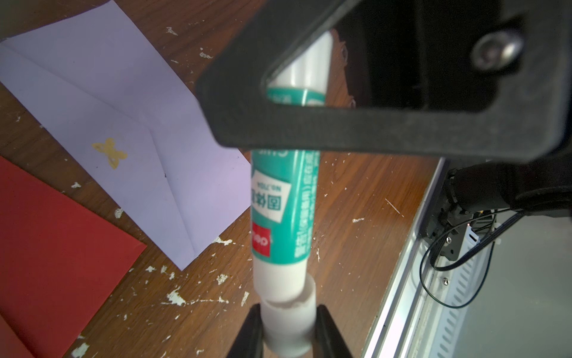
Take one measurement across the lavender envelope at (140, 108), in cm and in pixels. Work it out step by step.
Actual size ≈ 11.1 cm
Opposite edges: (82, 165), (176, 75)
Size in pixels = sqrt((176 - 82)^2 + (165 - 75)^2) = 130 px
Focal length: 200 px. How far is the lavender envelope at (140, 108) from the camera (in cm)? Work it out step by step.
Depth = focal length * actual size / size in pixels = 200 * 11.1 / 130 = 17.1 cm
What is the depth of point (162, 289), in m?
0.17
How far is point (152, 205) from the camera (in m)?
0.18
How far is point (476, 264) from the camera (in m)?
0.32
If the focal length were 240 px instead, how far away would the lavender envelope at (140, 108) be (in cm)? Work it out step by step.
Depth = focal length * actual size / size in pixels = 240 * 11.1 / 130 = 20.5 cm
